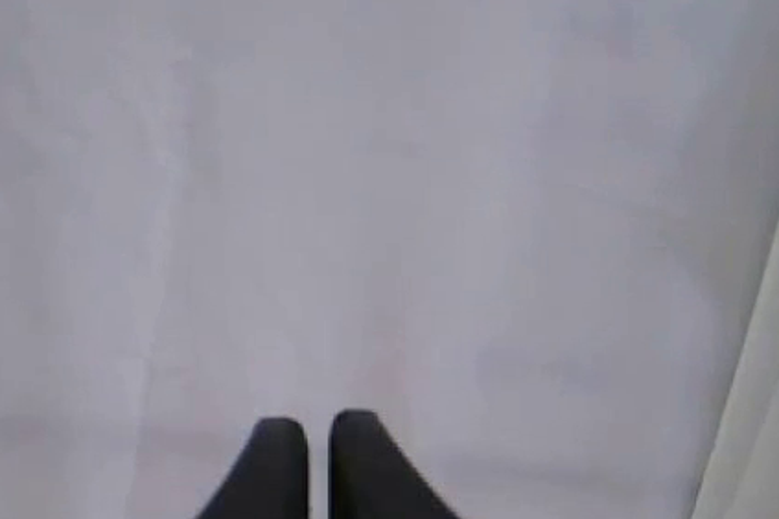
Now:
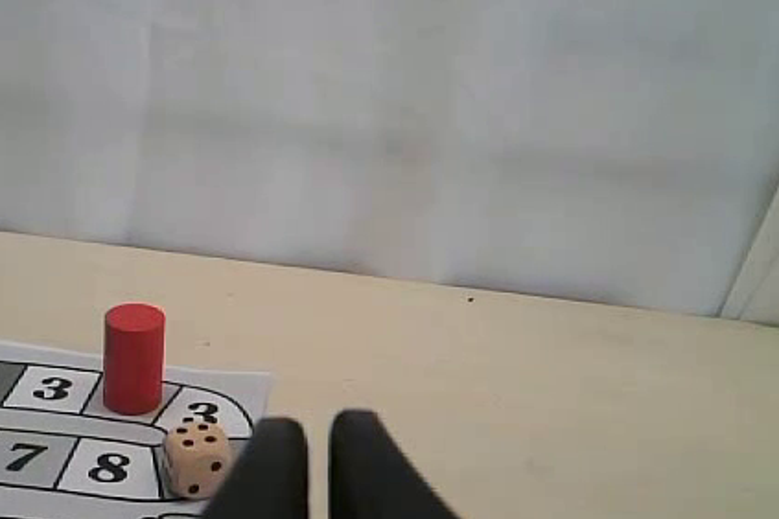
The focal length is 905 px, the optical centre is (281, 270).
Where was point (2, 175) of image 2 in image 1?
[10, 491]
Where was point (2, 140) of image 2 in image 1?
[11, 461]
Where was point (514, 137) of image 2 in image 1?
[464, 449]
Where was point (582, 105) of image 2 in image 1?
[520, 423]
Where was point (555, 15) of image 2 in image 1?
[488, 352]
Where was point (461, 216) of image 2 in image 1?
hidden
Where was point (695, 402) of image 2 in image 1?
out of view
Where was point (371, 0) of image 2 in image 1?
[332, 342]
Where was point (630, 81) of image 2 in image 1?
[559, 404]
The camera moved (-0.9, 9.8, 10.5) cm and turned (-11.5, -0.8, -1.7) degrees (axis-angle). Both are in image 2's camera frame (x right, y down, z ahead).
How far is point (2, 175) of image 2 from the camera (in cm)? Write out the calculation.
Same point in image 1: (10, 491)
Lens distortion: small
With the camera's turn undone = (10, 491) rotated by (11.5, 0.8, 1.7) degrees = (27, 297)
Disparity in y = 297 - 175 = 122 px
Pixels from centre = 297 - 270 = 27 px
Depth = (focal length * move down - pixels from centre * move ahead) / disparity = (905 * 9.8 - 27 * 10.5) / 122 = (8869 - 283.5) / 122 = 8585.5 / 122 = 70.4 cm
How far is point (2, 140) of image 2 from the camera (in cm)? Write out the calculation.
Same point in image 1: (11, 461)
Lens distortion: small
With the camera's turn undone = (11, 461) rotated by (11.5, 0.8, 1.7) degrees = (27, 269)
Disparity in y = 269 - 140 = 129 px
Pixels from centre = 269 - 270 = -1 px
Depth = (focal length * move down - pixels from centre * move ahead) / disparity = (905 * 9.8 - (-1) * 10.5) / 129 = (8869 - (-10.5)) / 129 = 8879.5 / 129 = 68.8 cm
